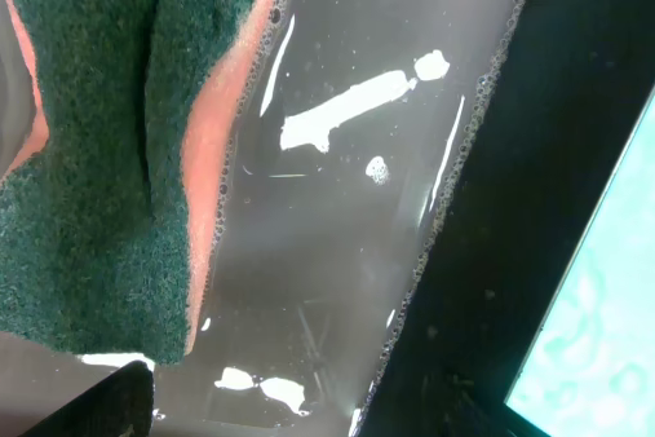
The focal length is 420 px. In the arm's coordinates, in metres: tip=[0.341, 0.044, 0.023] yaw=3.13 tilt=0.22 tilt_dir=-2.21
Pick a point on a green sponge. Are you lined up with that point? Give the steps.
Green sponge: at (69, 272)
Where the gripper would land: (273, 322)
Gap right in the image ≈ -0.042 m
Gap up in the image ≈ 0.029 m
Image right, in the arm's axes = (cos(yaw), sin(yaw)) = (cos(3.13), sin(3.13)) = (-1.000, 0.012)
Image up, in the arm's axes = (-sin(yaw), cos(yaw)) = (-0.012, -1.000)
Move = gap right · image right + gap up · image up = -0.042 · (-1.000, 0.012) + 0.029 · (-0.012, -1.000) = (0.042, -0.030) m
Target = tip + move = (0.341, 0.044) + (0.042, -0.030) = (0.383, 0.014) m
Distance to move = √(0.042² + (-0.030)²) = 0.052 m
Lined up (within 0.02 m)? 0.052 ≥ 0.02, so no
